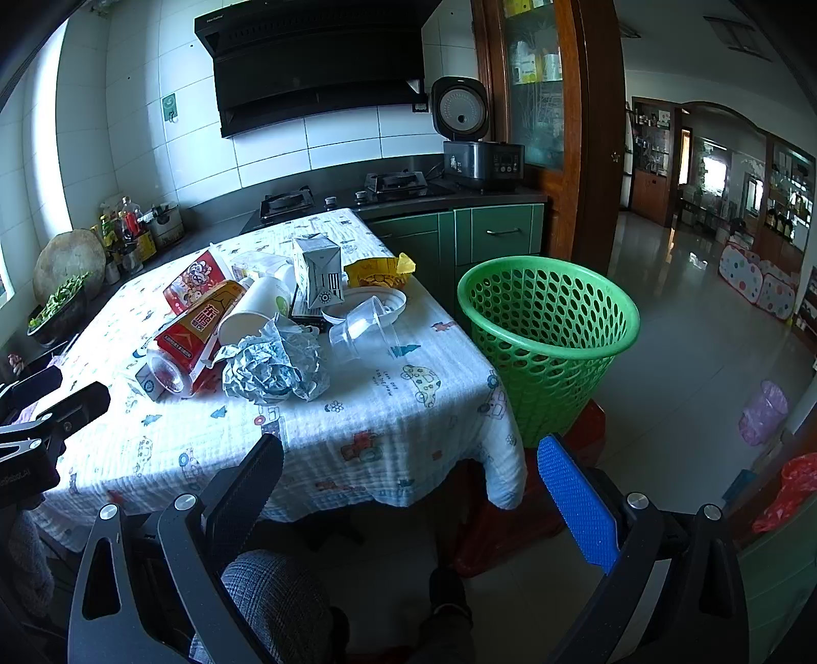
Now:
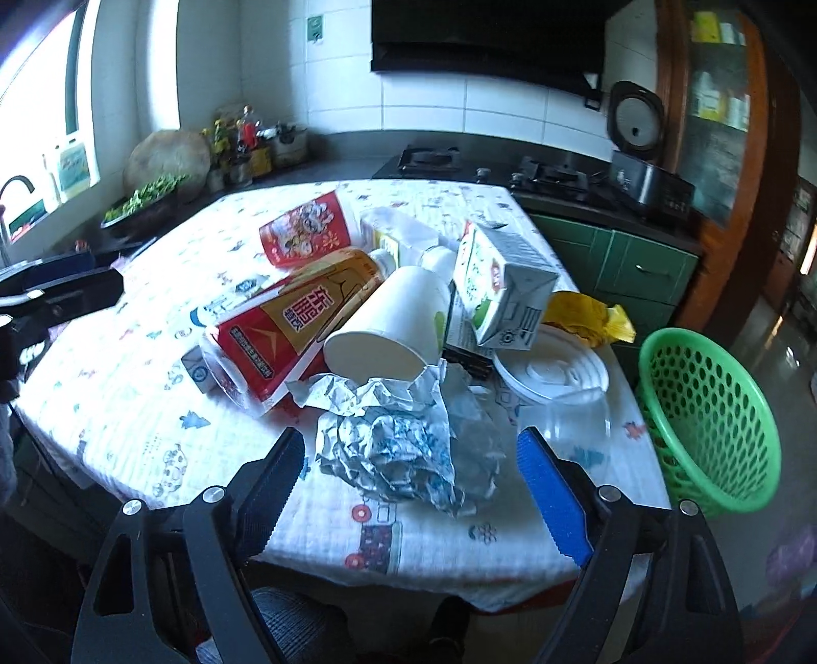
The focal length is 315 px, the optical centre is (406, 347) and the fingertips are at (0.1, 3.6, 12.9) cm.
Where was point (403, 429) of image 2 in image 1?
[259, 347]
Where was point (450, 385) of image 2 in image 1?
[282, 324]
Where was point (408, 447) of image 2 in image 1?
[263, 355]
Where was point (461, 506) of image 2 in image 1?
[305, 383]
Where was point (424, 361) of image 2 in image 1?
[268, 318]
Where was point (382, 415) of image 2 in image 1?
[248, 346]
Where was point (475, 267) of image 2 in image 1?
[300, 266]
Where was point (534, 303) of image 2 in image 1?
[332, 270]
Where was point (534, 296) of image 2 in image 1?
[330, 266]
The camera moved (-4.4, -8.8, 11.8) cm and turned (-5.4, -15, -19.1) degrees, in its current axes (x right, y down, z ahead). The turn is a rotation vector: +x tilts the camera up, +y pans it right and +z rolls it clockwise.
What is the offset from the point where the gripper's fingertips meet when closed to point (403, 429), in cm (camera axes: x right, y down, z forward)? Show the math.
Same point in image 1: (259, 347)
Lens distortion: small
With the camera's turn undone = (259, 347) rotated by (5.4, 15, 19.1) degrees = (360, 287)
Shift in y = 287 - 429 = -142 px
Pixels from centre = 287 - 347 = -60 px
Depth = (focal length * move down - pixels from centre * move ahead) / shift = (315 * (-8.8) - (-60) * 11.8) / (-142) = (-2772 - (-708)) / (-142) = -2064 / (-142) = 14.5 cm
Right of the camera = (x - centre x) * depth / focal length = (403 - 406) * 14.5 / 315 = -0.1 cm
Down from the camera = (y - centre y) * depth / focal length = (429 - 347) * 14.5 / 315 = 3.8 cm
Offset = (right, down, depth) - fingertips = (-0.1, 3.8, 14.5) - (0.1, 3.6, 12.9) = (-0.2, 0.2, 1.6) cm
Is that point where the fingertips would close? maybe
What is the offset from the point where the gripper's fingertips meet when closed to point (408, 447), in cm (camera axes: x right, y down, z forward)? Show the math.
Same point in image 1: (263, 355)
Lens distortion: small
With the camera's turn undone = (263, 355) rotated by (5.4, 15, 19.1) degrees = (361, 295)
Shift in y = 295 - 447 = -152 px
Pixels from centre = 295 - 347 = -52 px
Depth = (focal length * move down - pixels from centre * move ahead) / shift = (315 * (-8.8) - (-52) * 11.8) / (-152) = (-2772 - (-613.6)) / (-152) = -2158.4 / (-152) = 14.2 cm
Right of the camera ~ 0.1 cm
Down from the camera ~ 4.7 cm
Offset = (right, down, depth) - fingertips = (0.1, 4.7, 14.2) - (0.1, 3.6, 12.9) = (0.0, 1.1, 1.3) cm
Is that point where the fingertips would close? maybe
